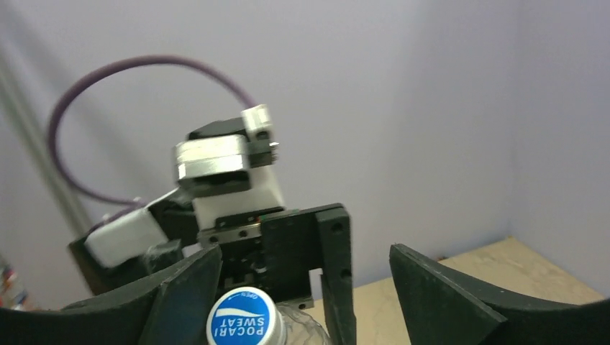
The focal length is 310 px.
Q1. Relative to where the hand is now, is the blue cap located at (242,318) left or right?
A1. Left for the blue cap located at (242,318).

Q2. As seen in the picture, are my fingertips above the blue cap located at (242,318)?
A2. Yes.

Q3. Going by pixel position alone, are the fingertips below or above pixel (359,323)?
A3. In the 2D image, the fingertips are above pixel (359,323).

